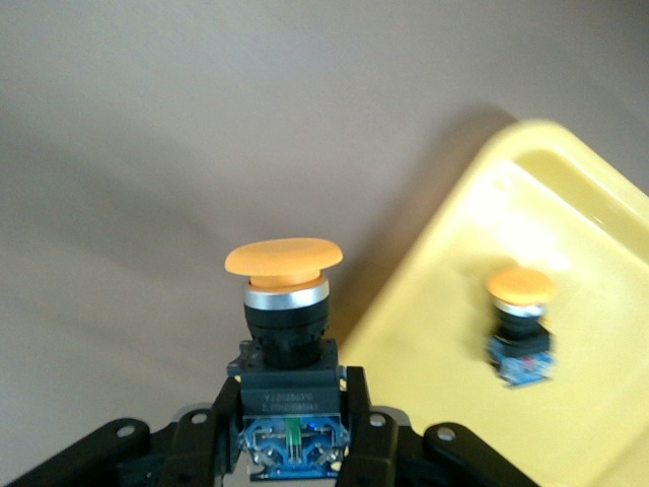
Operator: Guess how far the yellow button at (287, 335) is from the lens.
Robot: ~13.0 cm.
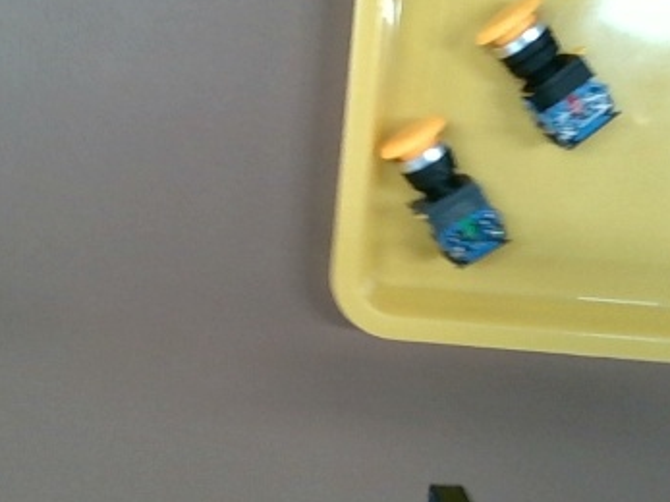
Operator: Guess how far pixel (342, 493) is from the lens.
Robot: ~48.0 cm.
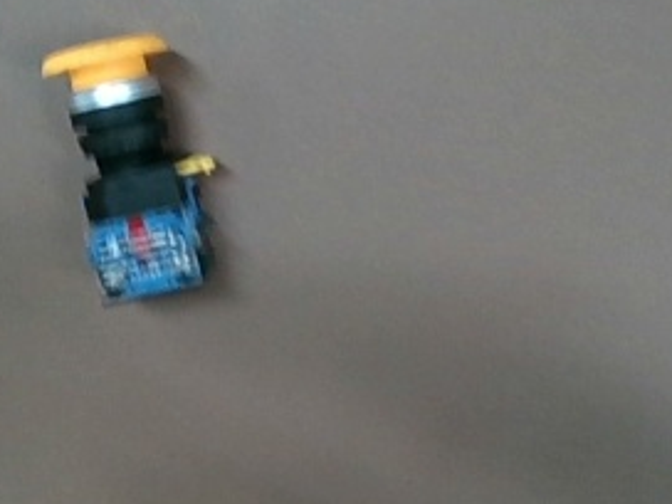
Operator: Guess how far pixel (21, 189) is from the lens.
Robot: ~31.8 cm.
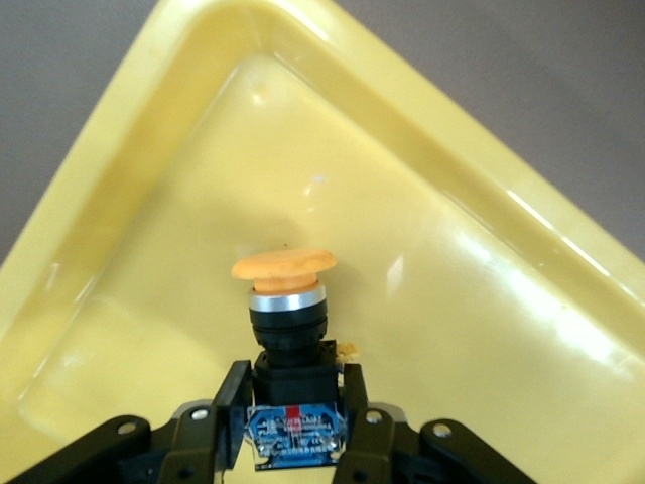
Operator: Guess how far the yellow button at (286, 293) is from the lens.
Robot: ~14.0 cm.
